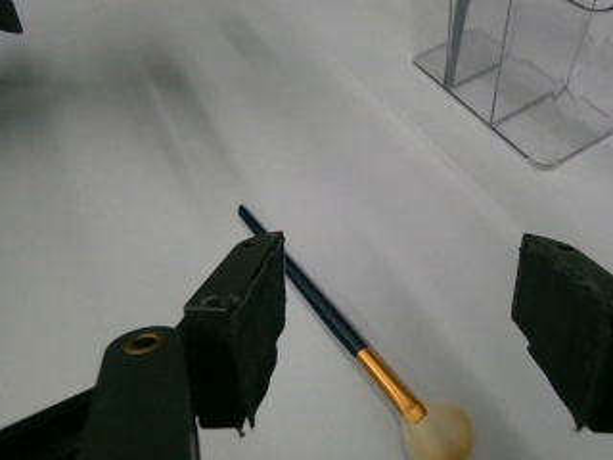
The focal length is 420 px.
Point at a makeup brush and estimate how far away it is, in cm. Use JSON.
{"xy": [437, 428], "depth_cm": 15.3}
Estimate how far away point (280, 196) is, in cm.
23.5
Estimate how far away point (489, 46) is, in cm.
20.6
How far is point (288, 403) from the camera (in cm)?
17.2
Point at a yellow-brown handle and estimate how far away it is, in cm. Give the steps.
Location: (403, 399)
Endpoints: (359, 351), (419, 418)
Span in pixels = √((419 - 359)² + (418 - 351)²) = 90 px
Real span ≈ 3.4 cm
Depth = focal length · real span / span in pixels = 420 · 3.4 / 90 = 15.9 cm
